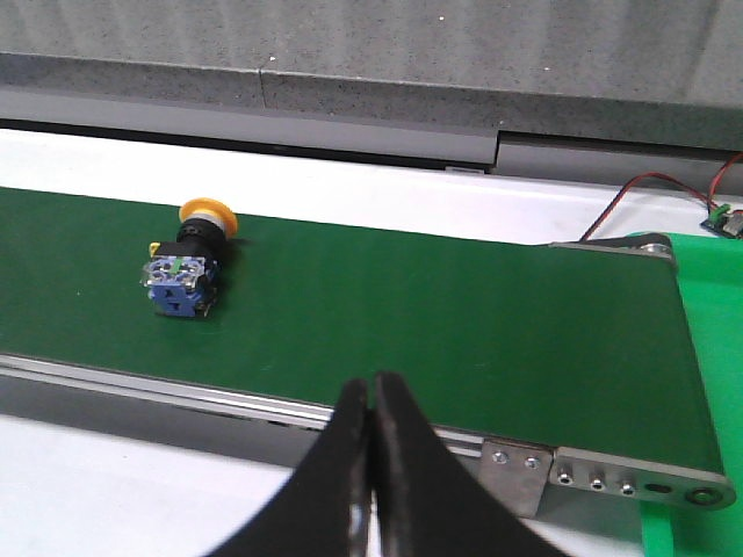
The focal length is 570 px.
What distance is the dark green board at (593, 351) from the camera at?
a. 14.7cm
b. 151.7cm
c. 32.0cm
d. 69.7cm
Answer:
c
